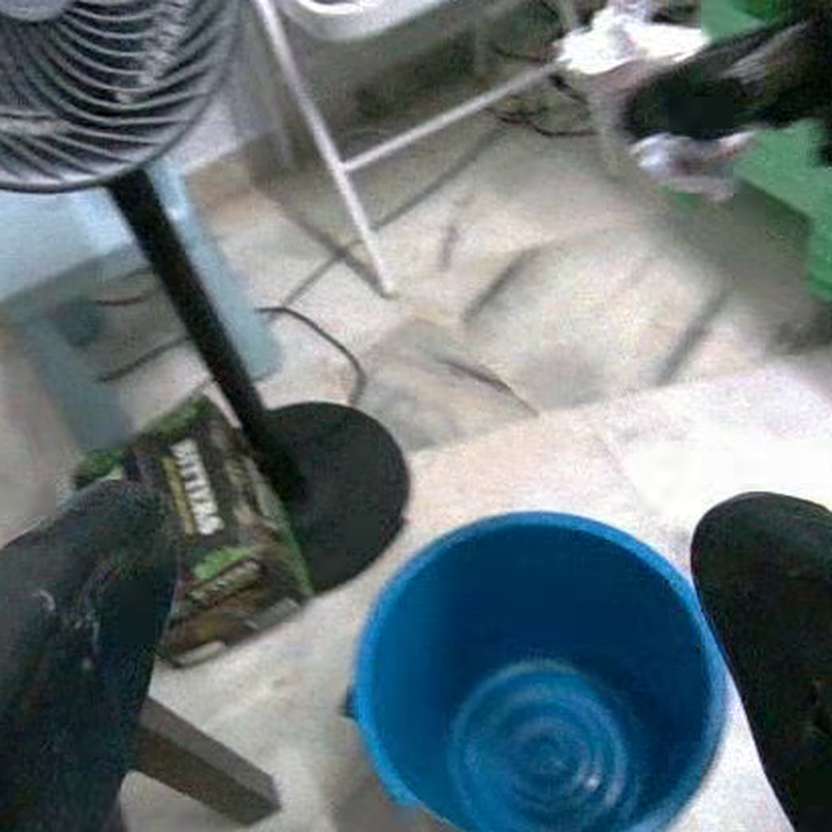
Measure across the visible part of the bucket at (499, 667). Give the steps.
Physical size ≈ 26.6 cm
Edges: (366, 623), (718, 741)
Size in the image = √((718 − 366)² + (741 − 623)²) = 371 px
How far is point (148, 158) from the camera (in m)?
0.52
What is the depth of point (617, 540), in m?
0.65
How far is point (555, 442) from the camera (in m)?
0.98
